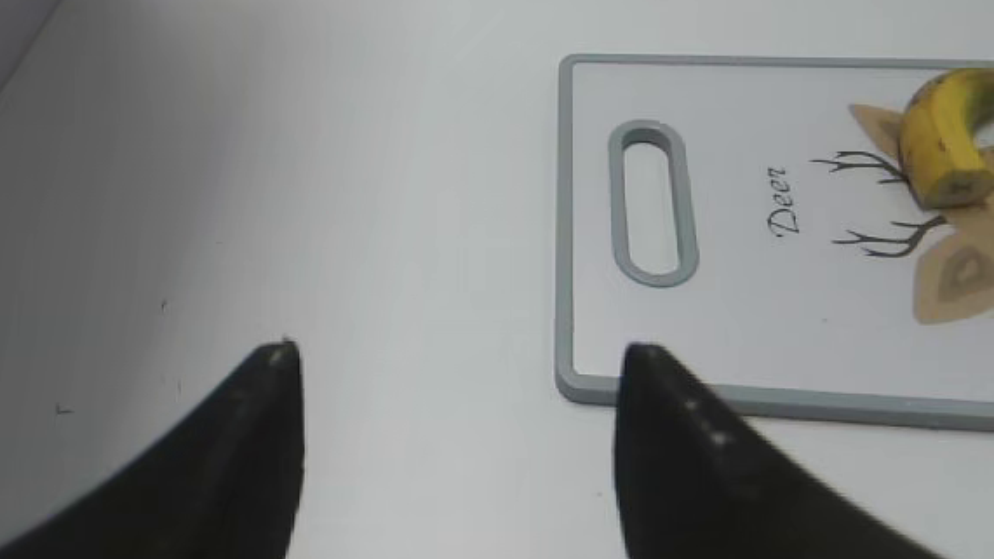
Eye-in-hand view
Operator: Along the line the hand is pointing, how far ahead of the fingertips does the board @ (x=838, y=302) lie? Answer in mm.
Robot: 252
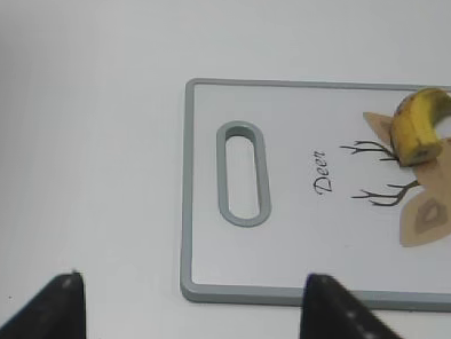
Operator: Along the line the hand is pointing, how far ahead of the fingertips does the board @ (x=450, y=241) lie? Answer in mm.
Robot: 270
